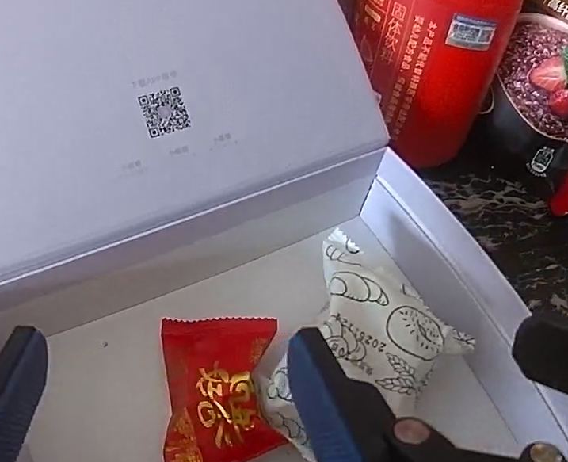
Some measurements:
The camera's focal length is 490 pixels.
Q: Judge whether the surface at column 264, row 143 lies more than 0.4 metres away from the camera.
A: Nope
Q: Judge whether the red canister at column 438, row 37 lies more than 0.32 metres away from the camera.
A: Nope
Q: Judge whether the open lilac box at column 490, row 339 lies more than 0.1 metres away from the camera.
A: Yep
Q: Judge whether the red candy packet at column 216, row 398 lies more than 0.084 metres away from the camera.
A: Yep
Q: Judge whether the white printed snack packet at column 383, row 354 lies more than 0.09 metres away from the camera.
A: Yep
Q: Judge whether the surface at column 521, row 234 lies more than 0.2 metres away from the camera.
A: Yep
